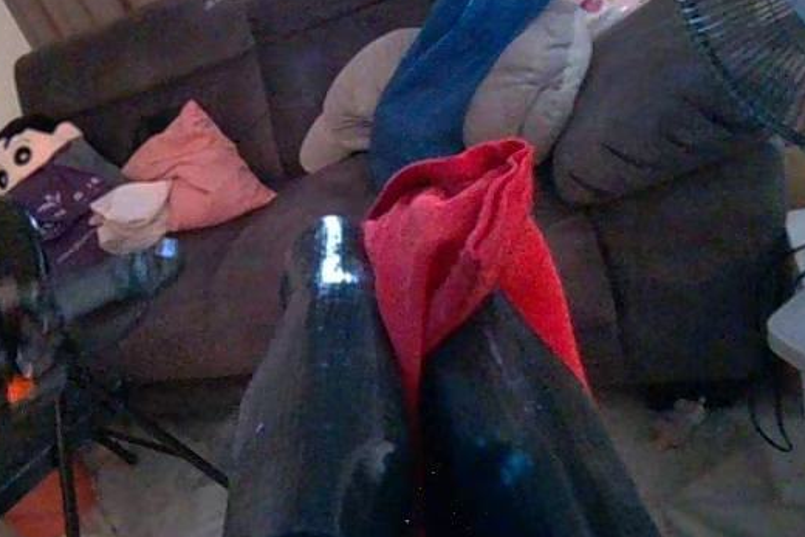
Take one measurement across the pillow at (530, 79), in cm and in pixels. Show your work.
True size ~ 12.0 cm
Edges: (495, 62), (573, 101)
Apparent size = sqrt((573 - 495)**2 + (101 - 62)**2) = 87 px
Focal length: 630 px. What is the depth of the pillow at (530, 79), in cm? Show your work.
Depth = focal length * true size / apparent size = 630 * 12.0 / 87 = 86.9 cm
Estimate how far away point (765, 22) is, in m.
0.494
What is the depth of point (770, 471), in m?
0.893
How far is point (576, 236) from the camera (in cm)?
87.6
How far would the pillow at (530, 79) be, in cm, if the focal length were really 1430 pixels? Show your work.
Depth = focal length * true size / apparent size = 1430 * 12.0 / 87 = 197.2 cm
